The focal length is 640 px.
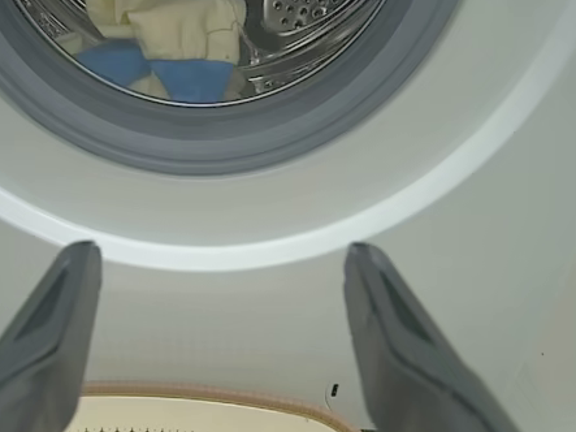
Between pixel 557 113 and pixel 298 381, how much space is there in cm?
31.3

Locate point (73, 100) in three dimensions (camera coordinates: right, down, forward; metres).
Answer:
(-0.147, -0.079, 0.422)

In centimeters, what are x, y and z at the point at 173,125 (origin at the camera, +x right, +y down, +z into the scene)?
(-8.3, -6.6, 45.7)

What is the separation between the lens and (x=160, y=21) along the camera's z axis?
19.10 inches

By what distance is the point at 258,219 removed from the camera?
1.600 ft

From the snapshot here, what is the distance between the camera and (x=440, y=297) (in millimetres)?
514

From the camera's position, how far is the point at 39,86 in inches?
16.10

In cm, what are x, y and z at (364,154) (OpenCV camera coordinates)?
(5.3, -4.4, 45.4)

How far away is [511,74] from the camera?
0.415 metres

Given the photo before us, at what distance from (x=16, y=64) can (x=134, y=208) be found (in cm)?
13.9

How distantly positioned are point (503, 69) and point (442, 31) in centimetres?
4.8

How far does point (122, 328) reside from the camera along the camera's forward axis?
1.746 feet

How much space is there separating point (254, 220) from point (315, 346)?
0.133 metres

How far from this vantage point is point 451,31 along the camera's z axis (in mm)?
400

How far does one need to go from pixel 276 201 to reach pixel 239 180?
0.032 meters

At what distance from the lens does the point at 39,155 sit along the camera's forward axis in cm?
44.4

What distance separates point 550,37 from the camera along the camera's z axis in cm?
39.8

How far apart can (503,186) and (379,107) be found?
0.332 ft
